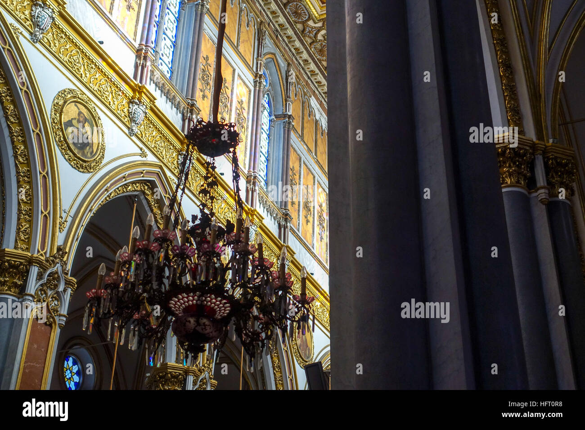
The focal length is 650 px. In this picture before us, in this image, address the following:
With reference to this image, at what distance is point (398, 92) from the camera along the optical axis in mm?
2834

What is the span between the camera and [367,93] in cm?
283

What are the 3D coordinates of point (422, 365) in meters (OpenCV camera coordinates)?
(0.46, 0.54, 2.31)

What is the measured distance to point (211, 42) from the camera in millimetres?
12070

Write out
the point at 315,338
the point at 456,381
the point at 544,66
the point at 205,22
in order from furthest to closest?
1. the point at 315,338
2. the point at 205,22
3. the point at 544,66
4. the point at 456,381

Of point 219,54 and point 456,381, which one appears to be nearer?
point 456,381

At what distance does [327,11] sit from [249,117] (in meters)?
9.81

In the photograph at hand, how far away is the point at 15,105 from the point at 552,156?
5.96m

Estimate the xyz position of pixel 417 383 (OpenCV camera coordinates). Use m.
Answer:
(0.43, 0.59, 2.27)

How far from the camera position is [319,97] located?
1741 centimetres

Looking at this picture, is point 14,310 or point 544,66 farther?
point 544,66

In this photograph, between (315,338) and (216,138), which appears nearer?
(216,138)

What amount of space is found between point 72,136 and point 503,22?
17.9 feet

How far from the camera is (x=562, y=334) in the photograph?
6266 mm

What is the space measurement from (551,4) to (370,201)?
23.1 feet

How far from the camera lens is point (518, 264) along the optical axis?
6.54 metres

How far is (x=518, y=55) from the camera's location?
793 centimetres

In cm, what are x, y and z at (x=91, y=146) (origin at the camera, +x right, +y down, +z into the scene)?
(-256, -87, 829)

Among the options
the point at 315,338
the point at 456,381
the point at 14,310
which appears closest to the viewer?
the point at 456,381

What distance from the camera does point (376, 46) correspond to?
116 inches

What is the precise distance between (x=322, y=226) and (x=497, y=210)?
13.4 metres

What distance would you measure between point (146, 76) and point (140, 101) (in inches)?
18.4

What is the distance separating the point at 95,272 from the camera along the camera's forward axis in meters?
13.2
